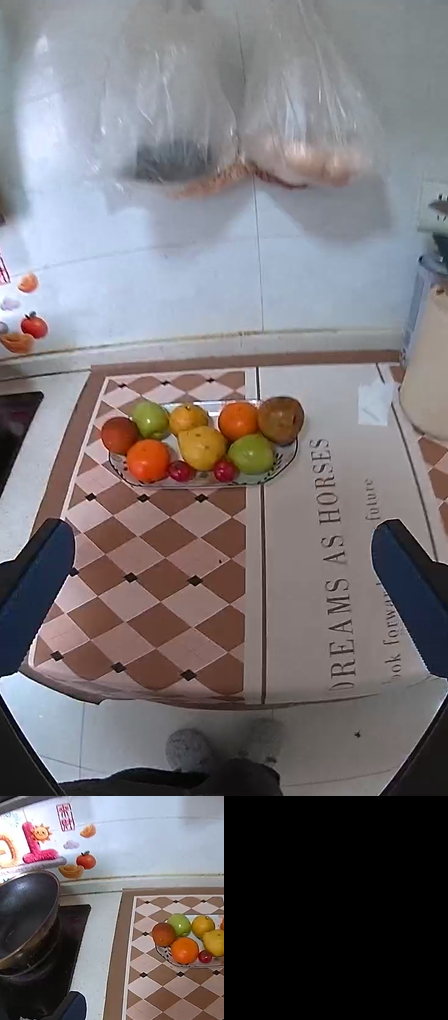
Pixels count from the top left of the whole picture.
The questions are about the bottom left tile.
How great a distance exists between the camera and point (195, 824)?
1.727ft

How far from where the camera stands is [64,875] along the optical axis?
71.6 centimetres

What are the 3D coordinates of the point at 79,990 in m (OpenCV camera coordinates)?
(-0.081, 0.187, 0.486)

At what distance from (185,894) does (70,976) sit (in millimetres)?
404

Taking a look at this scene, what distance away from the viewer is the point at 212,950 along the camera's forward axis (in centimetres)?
43.5

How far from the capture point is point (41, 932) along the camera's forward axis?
17.57 inches

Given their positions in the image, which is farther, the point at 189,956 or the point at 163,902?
the point at 163,902

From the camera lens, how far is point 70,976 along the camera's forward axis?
1.691ft

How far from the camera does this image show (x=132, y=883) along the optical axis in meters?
0.688

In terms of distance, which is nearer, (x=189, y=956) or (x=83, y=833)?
(x=189, y=956)

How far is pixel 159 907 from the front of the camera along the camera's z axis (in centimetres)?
62.7

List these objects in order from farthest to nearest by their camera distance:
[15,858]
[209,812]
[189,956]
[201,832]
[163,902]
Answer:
1. [15,858]
2. [163,902]
3. [201,832]
4. [209,812]
5. [189,956]

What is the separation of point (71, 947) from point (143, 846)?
33.7cm

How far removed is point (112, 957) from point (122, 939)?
0.193ft

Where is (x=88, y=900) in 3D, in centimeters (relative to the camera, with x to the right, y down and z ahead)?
(-7.7, -2.6, 71.1)

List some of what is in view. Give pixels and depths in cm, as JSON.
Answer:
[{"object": "pan", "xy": [11, 920], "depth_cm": 61.4}]

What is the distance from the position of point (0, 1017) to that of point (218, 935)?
22.32 inches

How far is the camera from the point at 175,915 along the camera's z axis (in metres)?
0.516
